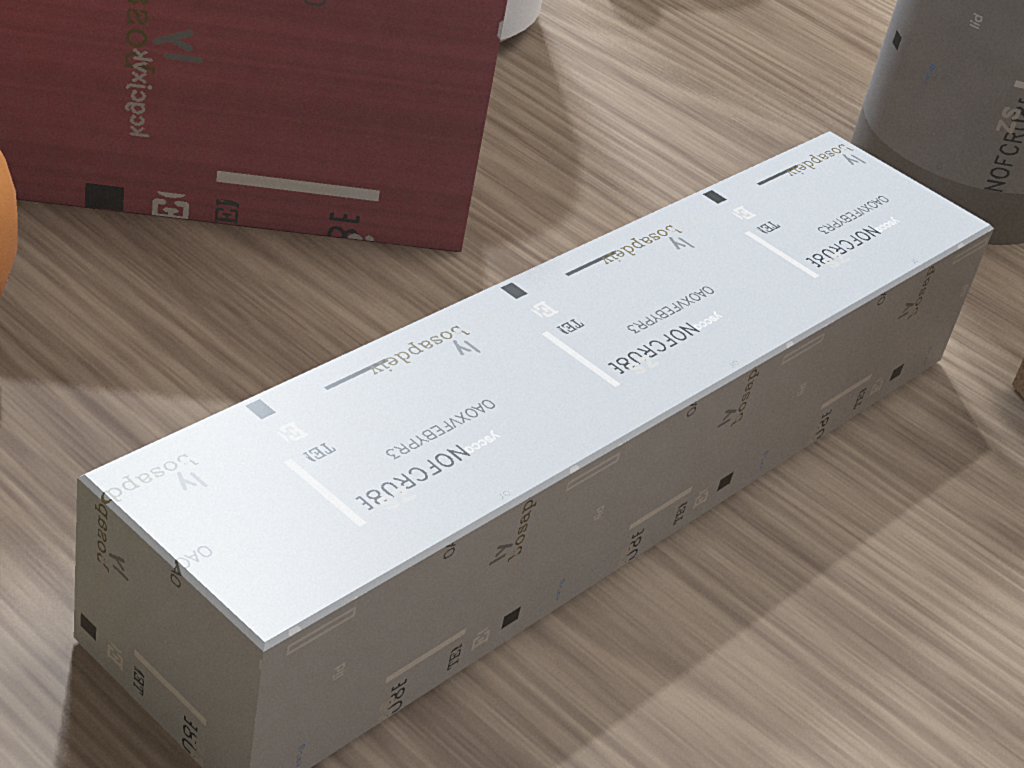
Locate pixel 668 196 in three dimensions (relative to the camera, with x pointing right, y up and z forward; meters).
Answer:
(0.037, 0.045, 0.424)

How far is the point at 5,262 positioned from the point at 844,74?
0.26m

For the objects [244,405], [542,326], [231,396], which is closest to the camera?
[244,405]

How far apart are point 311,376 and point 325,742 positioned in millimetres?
59

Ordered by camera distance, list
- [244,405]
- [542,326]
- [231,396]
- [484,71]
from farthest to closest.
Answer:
[484,71] > [231,396] > [542,326] > [244,405]

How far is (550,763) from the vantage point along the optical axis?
0.28 metres

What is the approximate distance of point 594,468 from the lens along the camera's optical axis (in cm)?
28.9

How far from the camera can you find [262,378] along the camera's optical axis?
0.35 metres

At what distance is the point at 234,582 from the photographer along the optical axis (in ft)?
0.83

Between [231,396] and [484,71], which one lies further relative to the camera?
[484,71]

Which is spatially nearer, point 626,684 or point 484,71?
point 626,684

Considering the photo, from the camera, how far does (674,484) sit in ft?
1.04

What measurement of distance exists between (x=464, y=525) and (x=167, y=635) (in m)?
0.05

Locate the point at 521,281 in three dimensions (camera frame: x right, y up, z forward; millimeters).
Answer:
(2, 19, 322)

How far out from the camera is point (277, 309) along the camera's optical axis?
364mm

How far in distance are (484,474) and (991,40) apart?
18.9cm

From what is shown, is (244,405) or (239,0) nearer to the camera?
(244,405)

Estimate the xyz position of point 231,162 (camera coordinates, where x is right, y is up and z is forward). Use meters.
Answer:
(-0.059, 0.047, 0.373)

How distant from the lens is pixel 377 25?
0.35 metres

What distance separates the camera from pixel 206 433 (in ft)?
0.90

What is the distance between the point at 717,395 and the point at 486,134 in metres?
0.14

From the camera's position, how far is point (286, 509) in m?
0.27

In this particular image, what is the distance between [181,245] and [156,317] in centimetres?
2.6
